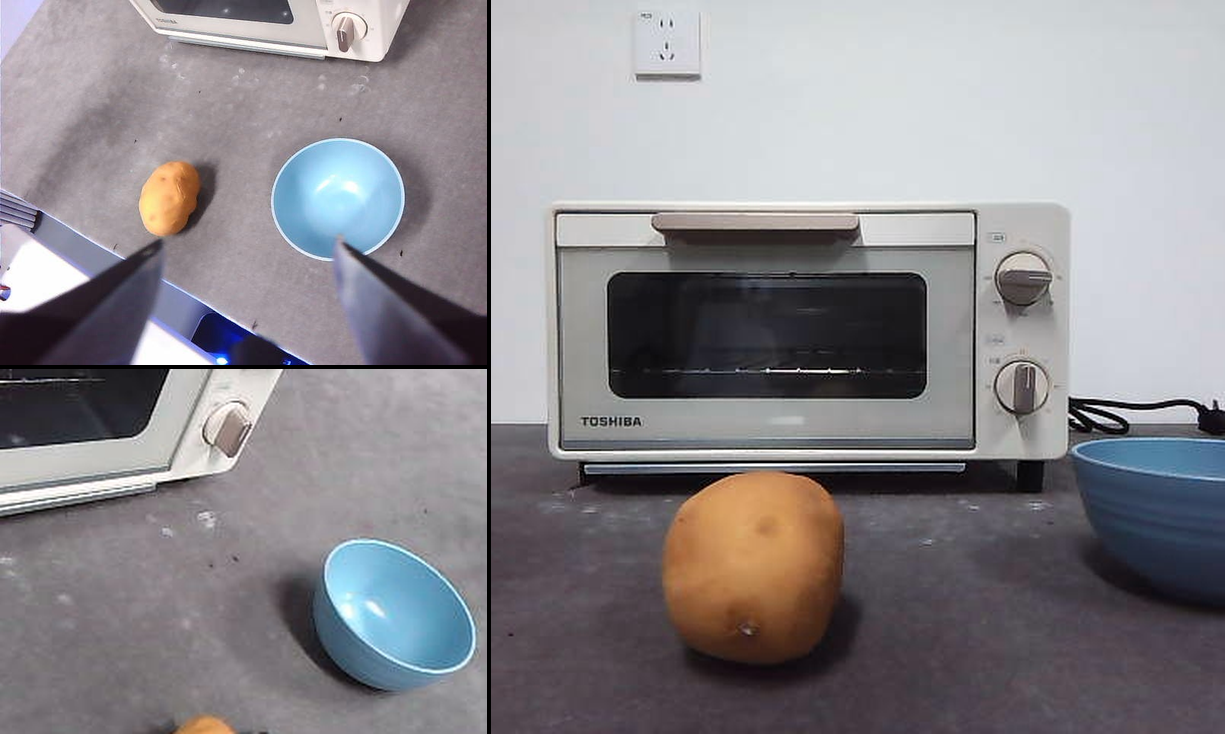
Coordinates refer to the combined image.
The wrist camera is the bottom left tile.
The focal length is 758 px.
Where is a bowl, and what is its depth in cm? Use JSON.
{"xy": [392, 616], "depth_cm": 57.5}
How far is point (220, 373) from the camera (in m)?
0.497
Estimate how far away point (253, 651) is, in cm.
51.7
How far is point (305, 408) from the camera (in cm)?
76.5
